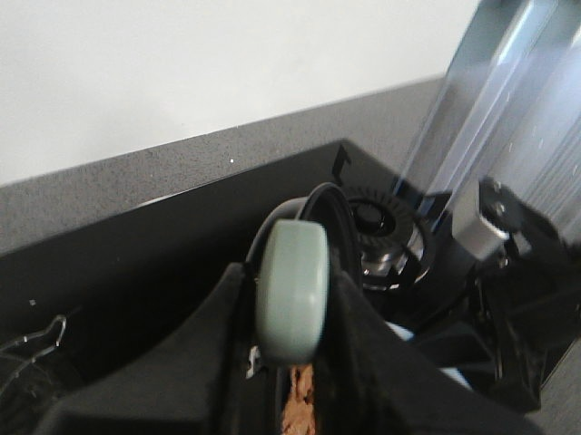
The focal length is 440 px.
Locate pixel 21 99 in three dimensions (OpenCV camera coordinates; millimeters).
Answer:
(-273, -99, 454)

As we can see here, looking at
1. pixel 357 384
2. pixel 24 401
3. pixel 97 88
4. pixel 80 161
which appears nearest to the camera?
pixel 357 384

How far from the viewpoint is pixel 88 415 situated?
5.3 cm

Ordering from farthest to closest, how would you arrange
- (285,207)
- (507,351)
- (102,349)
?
1. (102,349)
2. (507,351)
3. (285,207)

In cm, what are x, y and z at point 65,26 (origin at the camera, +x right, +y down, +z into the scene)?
(-22.0, -16.7, 43.8)

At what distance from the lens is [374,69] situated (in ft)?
2.79

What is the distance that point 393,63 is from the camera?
88.0 centimetres

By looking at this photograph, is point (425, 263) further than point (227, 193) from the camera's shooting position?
No

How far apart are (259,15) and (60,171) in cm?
31.8

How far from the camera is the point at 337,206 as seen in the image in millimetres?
234

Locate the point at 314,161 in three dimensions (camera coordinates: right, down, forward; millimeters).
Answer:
(35, -54, 669)

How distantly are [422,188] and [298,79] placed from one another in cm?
26.4

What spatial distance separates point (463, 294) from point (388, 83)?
2.188 ft

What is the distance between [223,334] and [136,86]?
50.8 cm

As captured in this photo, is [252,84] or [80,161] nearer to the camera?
[80,161]

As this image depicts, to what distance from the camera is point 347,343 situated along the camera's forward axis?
0.278ft

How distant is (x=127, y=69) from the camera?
20.15 inches

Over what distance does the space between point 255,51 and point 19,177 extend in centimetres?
33.6

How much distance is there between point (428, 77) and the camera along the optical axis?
1009 millimetres

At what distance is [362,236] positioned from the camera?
0.51 meters

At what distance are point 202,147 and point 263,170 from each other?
3.84 inches

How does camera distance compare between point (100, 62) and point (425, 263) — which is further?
point (425, 263)

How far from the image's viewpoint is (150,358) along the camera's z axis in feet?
0.24
